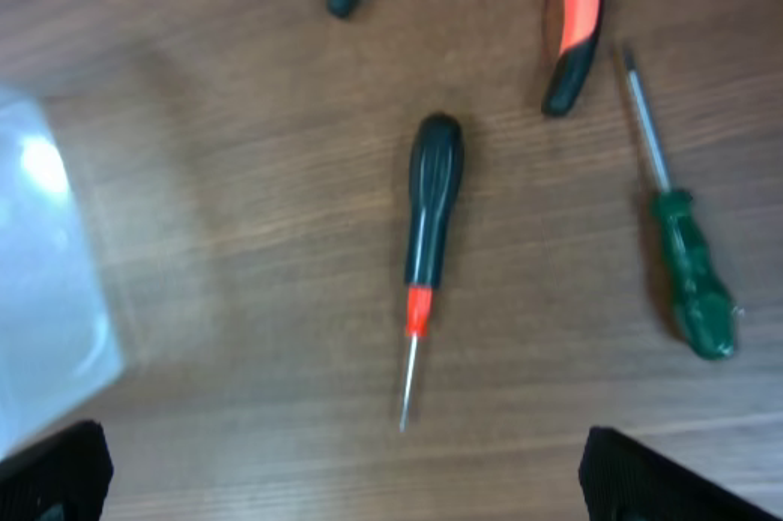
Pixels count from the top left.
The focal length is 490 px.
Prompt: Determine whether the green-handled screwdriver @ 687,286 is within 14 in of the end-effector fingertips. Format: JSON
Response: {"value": true}

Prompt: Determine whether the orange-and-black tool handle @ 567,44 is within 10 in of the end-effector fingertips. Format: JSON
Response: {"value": true}

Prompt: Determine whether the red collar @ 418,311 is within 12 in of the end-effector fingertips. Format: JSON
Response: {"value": true}

